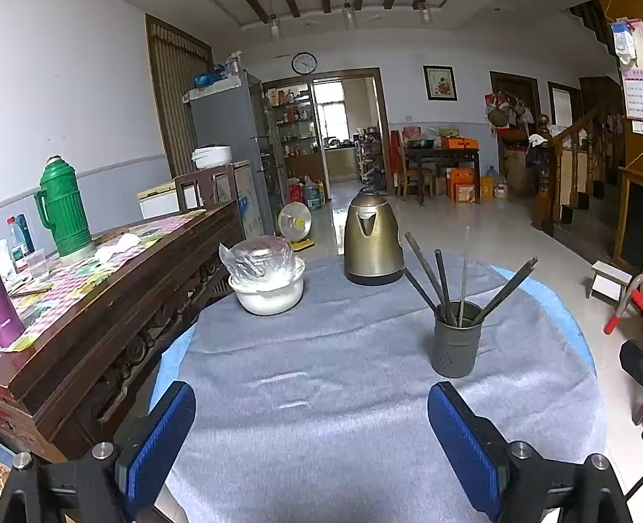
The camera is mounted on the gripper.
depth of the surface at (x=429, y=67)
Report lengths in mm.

About 3953 millimetres

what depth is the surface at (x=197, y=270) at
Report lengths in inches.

About 32.7 inches

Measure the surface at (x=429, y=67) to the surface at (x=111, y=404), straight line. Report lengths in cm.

About 519.6 centimetres

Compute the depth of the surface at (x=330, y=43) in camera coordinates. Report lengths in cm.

About 390.1 centimetres

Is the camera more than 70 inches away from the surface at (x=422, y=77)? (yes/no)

Yes

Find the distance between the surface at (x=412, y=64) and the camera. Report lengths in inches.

About 156.0 inches

